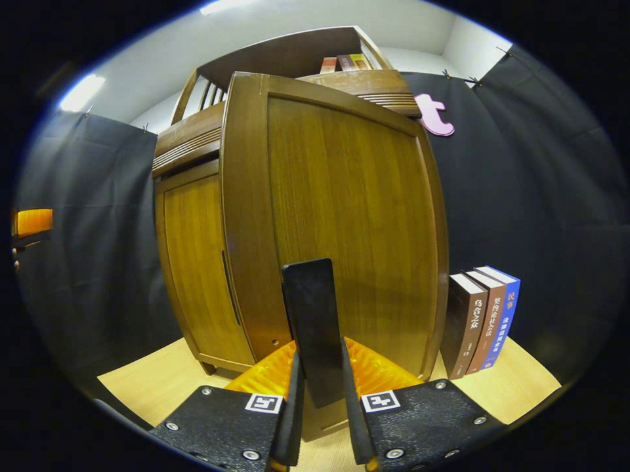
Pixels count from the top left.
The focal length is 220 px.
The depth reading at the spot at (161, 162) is 351 mm.
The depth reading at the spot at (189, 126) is 342 mm.
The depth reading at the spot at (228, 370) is 495 mm.
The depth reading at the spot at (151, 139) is 921 mm.
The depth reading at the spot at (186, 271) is 377 mm.
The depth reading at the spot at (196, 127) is 338 mm.
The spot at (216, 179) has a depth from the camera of 347 mm.
